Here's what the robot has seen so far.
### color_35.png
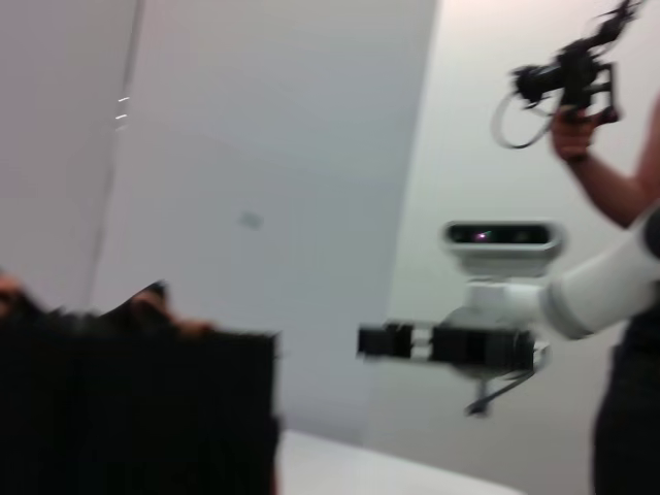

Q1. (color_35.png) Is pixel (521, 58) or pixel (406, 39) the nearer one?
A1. pixel (406, 39)

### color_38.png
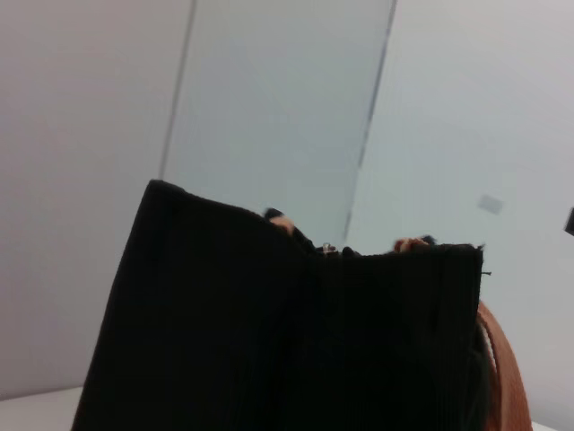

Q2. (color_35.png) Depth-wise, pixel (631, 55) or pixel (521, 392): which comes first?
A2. pixel (631, 55)

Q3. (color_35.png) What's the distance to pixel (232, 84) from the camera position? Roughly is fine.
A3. 3 feet

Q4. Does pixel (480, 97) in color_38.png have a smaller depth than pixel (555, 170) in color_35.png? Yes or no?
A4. yes

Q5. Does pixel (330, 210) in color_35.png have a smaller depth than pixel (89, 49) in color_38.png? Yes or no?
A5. no

